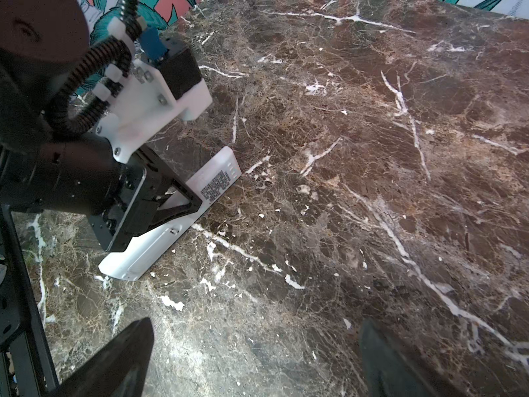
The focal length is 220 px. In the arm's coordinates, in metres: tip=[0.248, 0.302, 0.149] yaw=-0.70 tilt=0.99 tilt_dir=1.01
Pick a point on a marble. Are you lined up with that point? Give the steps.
Marble: at (392, 114)
Going straight down, the gripper lands at: (282, 334)
Error right in the image ≈ 0.157 m
Error up in the image ≈ 0.229 m
Image right, in the arm's axes = (cos(yaw), sin(yaw)) = (cos(-0.70), sin(-0.70)) = (0.765, -0.644)
Image up, in the arm's axes = (-sin(yaw), cos(yaw)) = (0.644, 0.765)
Move = error right × image right + error up × image up = 0.157 × (0.765, -0.644) + 0.229 × (0.644, 0.765) = (0.268, 0.074) m
New position = tip + move = (0.248, 0.302) + (0.268, 0.074) = (0.516, 0.376) m
Length of the move = √(0.268² + 0.074²) = 0.278 m
Lined up (within 0.02 m)? 0.278 ≥ 0.02, so no
